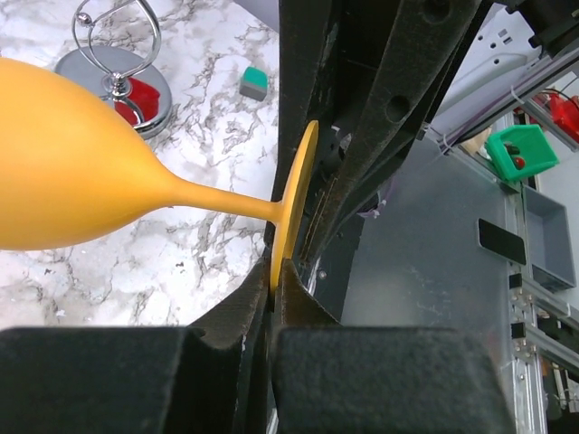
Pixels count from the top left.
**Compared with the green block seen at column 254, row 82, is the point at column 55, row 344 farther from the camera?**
no

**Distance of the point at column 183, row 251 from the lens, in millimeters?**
~450mm

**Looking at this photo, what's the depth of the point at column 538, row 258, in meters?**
~2.214m

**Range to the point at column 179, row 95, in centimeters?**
~53.8cm

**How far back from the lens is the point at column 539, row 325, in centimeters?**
~74.7cm

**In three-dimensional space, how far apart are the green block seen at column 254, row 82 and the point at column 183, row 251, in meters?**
~0.317m

